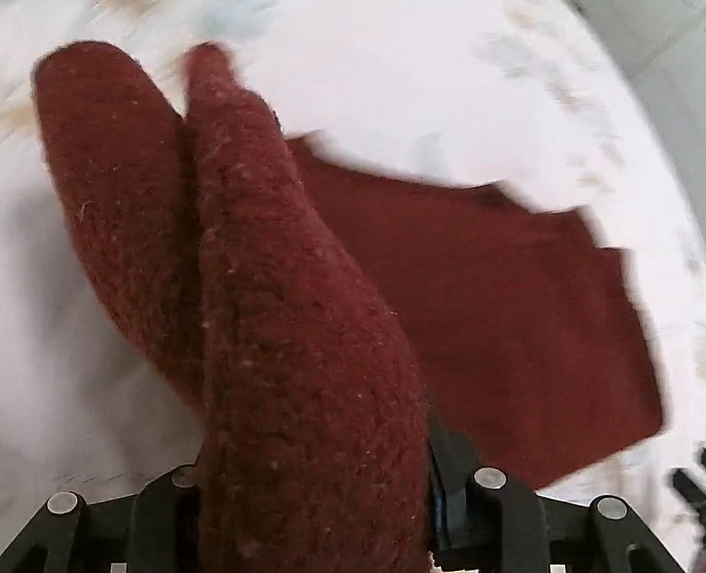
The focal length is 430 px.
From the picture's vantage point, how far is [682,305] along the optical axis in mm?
514

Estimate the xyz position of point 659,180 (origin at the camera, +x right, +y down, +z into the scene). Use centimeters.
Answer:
(59.8, -20.4, 64.9)

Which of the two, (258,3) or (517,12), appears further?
(517,12)

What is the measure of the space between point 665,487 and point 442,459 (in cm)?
50.6

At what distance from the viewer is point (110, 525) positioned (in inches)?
2.47

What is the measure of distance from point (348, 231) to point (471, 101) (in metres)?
0.248

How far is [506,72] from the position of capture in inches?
18.74

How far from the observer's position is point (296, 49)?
322 mm

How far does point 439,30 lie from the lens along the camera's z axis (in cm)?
44.3

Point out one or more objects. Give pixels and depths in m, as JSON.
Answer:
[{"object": "garment", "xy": [306, 442], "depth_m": 0.067}]

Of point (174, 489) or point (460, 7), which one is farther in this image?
point (460, 7)

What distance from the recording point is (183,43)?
0.273 metres

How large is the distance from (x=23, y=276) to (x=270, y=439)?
195 millimetres

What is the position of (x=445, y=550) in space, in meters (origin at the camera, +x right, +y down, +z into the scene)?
(0.017, 0.048, 0.065)

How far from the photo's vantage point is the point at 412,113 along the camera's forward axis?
0.352m

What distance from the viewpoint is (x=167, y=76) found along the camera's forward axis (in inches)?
10.10

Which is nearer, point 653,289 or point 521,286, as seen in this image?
point 521,286

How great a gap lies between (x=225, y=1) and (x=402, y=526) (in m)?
0.407
